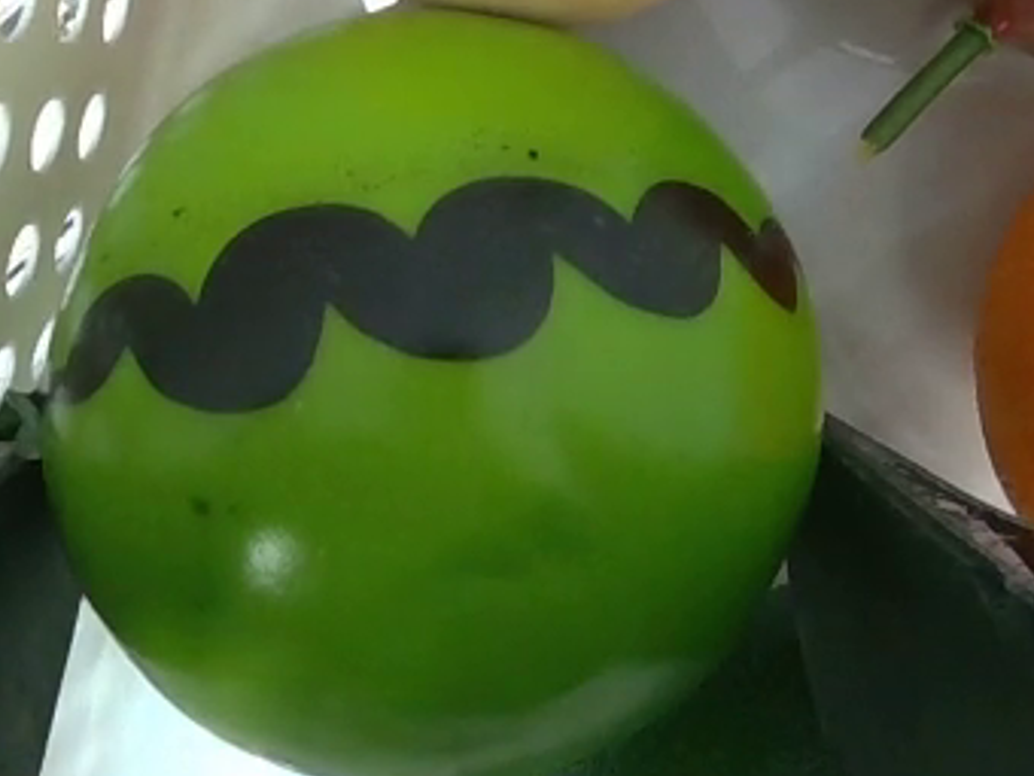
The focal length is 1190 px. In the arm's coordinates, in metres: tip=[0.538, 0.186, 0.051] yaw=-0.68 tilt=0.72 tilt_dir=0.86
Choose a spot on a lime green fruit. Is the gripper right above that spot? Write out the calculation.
Lime green fruit: pixel (421, 500)
Where the gripper would land: (431, 437)
Error right in the image: about -0.002 m
Error up in the image: about 0.012 m (measured in the arm's xy plane; from this camera angle, the point appears below the landing spot)
Image right, in the arm's axes = (cos(yaw), sin(yaw)) = (cos(-0.68), sin(-0.68)) = (0.778, -0.629)
Image up, in the arm's axes = (-sin(yaw), cos(yaw)) = (0.629, 0.778)
Move = error right * image right + error up * image up = -0.002 * (0.778, -0.629) + 0.012 * (0.629, 0.778) = (0.006, 0.011) m
Goal = tip + move = (0.538, 0.186) + (0.006, 0.011) = (0.544, 0.197) m
Distance to move = sqrt(0.006^2 + 0.011^2) = 0.013 m
Lined up (within 0.02 m)? 0.013 < 0.02, so yes
